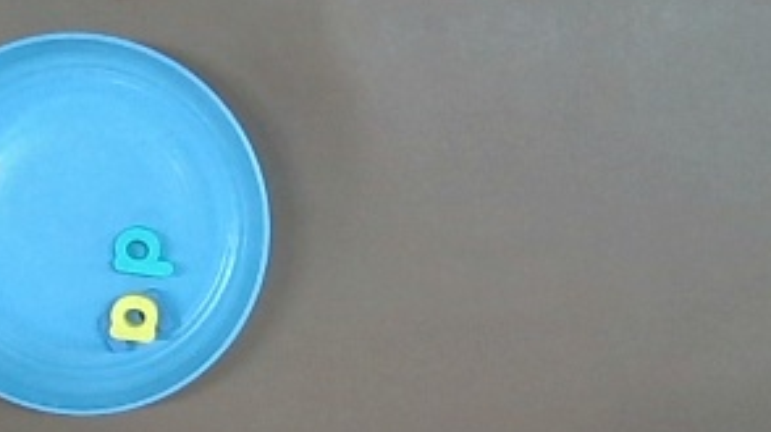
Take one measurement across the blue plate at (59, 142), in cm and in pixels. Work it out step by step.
Physical size ≈ 19.8 cm
Edge pixels: (77, 35), (77, 414)
Size in the image = 414 - 35 = 379 px
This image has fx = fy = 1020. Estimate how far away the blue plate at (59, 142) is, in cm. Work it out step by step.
Depth = focal length · physical size / size in the image = 1020 · 19.8 / 379 = 53.3 cm
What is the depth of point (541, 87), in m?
0.55
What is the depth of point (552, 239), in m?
0.56
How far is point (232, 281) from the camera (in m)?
0.54
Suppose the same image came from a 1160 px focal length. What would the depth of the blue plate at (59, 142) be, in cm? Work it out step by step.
Depth = focal length · physical size / size in the image = 1160 · 19.8 / 379 = 60.6 cm
